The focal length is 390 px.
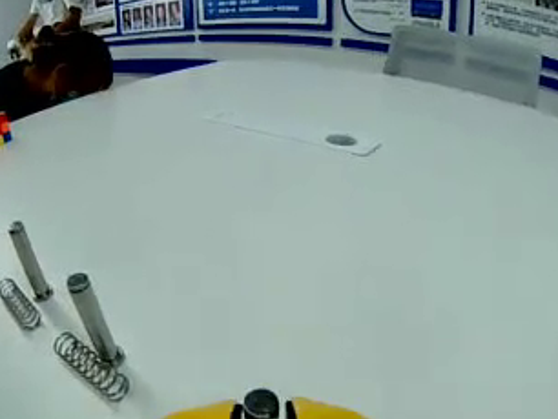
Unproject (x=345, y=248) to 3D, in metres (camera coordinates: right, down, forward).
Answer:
(0.049, 0.029, 0.280)

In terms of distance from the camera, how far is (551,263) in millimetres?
255

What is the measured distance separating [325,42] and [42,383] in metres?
2.41

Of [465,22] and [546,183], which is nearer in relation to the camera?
[546,183]

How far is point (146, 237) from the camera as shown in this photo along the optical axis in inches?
11.63

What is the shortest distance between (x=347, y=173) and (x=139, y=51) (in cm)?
356.6

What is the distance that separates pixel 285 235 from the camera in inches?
11.64

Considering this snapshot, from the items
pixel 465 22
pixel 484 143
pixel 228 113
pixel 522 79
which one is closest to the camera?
pixel 484 143

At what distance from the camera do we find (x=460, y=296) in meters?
0.23

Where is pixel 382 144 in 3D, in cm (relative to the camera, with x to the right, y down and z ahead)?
(13.2, -8.3, 47.9)

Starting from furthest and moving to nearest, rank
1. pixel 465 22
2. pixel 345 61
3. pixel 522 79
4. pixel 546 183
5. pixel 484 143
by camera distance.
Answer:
pixel 345 61 > pixel 465 22 > pixel 522 79 > pixel 484 143 > pixel 546 183

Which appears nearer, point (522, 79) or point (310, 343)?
point (310, 343)

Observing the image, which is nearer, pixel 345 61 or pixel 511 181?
pixel 511 181

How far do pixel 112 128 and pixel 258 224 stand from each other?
386mm

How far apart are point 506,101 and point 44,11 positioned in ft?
9.02

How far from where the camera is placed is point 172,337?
204mm

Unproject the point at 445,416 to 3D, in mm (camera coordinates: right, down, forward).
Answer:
(82, 99, 155)

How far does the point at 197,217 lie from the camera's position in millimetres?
321

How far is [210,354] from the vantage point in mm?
195

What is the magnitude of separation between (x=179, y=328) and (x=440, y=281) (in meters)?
0.17

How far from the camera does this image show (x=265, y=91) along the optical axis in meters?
0.75

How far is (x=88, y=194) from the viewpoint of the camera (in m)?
0.37

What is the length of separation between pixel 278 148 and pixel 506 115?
1.740 feet
